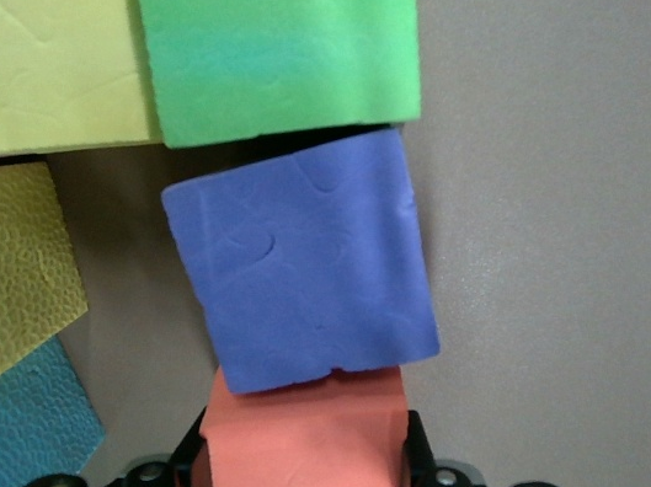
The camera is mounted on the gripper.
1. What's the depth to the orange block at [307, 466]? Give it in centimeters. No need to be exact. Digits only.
13
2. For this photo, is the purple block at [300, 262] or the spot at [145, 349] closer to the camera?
purple block at [300, 262]
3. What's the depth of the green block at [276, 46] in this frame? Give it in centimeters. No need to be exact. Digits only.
11
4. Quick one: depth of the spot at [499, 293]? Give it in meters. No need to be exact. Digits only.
0.17
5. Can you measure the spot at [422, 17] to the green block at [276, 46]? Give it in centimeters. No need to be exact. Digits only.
7
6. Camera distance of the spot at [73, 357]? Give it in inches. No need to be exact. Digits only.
8
